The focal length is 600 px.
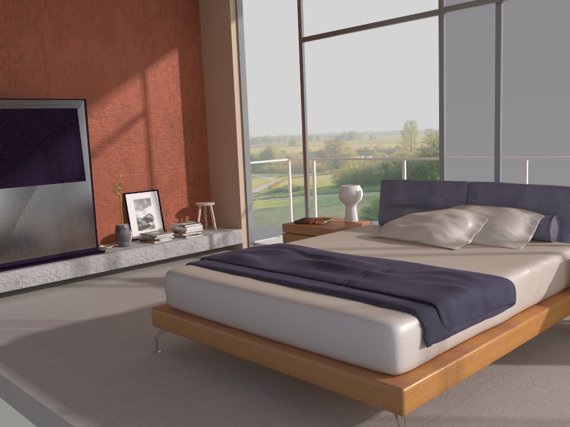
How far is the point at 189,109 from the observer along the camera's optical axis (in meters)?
7.39

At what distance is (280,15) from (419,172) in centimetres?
842

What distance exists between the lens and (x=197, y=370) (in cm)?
362

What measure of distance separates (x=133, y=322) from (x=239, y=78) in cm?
361

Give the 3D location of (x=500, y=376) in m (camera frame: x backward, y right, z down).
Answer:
(-3.38, 1.21, 0.92)

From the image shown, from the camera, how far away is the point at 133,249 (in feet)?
20.6

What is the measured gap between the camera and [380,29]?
944 inches

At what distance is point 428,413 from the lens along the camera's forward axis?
9.77 ft

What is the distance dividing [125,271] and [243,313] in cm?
354

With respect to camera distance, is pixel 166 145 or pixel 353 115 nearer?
pixel 166 145

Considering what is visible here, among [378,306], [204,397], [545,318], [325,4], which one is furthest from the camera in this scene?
[325,4]

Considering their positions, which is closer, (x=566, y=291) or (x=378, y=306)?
(x=378, y=306)

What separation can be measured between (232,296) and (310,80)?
21.4m

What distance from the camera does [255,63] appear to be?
932 inches

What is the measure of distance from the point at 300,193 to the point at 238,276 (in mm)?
20958

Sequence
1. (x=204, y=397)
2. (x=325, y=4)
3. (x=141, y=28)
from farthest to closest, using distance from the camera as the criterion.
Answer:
1. (x=325, y=4)
2. (x=141, y=28)
3. (x=204, y=397)

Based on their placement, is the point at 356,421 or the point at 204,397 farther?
the point at 204,397

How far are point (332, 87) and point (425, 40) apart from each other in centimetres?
415

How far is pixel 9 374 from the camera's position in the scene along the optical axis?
12.0 feet

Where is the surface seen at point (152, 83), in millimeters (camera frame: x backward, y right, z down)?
(-6996, -1553, -1533)

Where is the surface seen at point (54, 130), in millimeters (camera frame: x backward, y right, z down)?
(-5777, -2253, -814)

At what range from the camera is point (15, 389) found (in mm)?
3513

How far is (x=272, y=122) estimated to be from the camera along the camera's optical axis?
2401 cm
